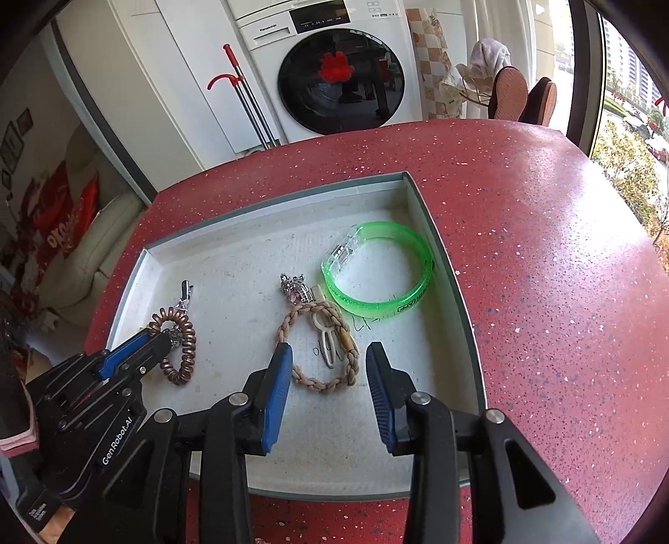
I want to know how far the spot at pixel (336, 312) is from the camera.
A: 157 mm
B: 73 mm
A
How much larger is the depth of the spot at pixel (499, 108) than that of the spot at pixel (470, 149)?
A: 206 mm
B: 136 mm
A
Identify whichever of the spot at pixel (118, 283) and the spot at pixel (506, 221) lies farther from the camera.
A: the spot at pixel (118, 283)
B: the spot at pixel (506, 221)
A
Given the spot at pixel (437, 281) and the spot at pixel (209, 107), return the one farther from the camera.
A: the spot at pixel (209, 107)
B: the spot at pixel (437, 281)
A
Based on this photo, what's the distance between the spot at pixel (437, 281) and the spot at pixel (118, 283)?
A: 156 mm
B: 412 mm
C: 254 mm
B
